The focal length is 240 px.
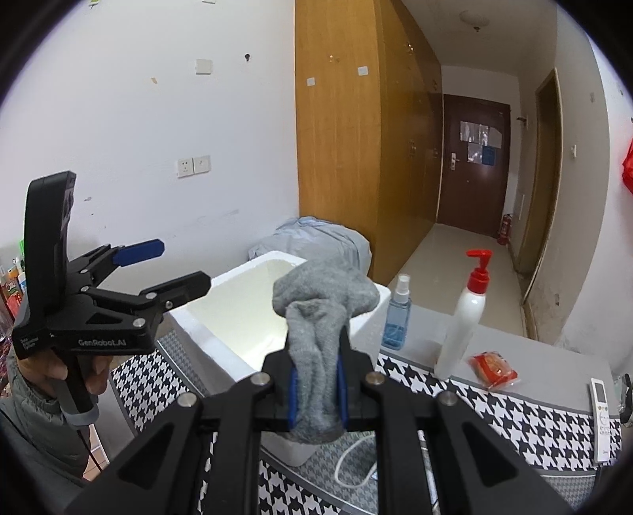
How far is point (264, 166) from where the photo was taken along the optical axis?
131.4cm

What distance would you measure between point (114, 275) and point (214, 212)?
59.7cm

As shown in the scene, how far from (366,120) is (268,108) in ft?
1.868

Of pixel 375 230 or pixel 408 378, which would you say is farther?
pixel 375 230

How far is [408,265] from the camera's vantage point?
2.214 m

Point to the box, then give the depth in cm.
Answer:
(237, 317), 29.7 cm

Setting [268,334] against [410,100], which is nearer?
[268,334]

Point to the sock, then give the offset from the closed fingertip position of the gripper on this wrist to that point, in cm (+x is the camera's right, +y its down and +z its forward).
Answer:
[320,317], offset (0.1, -1.5, -2.3)

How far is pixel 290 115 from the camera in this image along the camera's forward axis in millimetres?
1327

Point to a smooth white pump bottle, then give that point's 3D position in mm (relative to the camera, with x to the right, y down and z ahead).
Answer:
[463, 321], at (183, 65, 260)

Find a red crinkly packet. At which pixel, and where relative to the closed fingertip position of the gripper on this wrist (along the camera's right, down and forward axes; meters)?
(493, 370), offset (0.271, 0.119, 0.147)

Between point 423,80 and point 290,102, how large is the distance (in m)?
1.466

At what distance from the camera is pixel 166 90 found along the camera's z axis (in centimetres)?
68.8

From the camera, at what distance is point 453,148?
277.7 centimetres

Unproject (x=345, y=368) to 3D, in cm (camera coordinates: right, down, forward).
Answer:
(1.0, 3.6, 8.4)

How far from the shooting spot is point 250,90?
1.031m

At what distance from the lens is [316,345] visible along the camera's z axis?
0.095 metres

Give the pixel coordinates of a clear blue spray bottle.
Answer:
(397, 312)

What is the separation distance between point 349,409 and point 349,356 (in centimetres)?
2.6

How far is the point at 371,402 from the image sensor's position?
7.1 centimetres

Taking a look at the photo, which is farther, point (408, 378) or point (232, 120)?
point (232, 120)

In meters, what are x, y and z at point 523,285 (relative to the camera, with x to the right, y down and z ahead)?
(2.040, 0.159, 1.740)
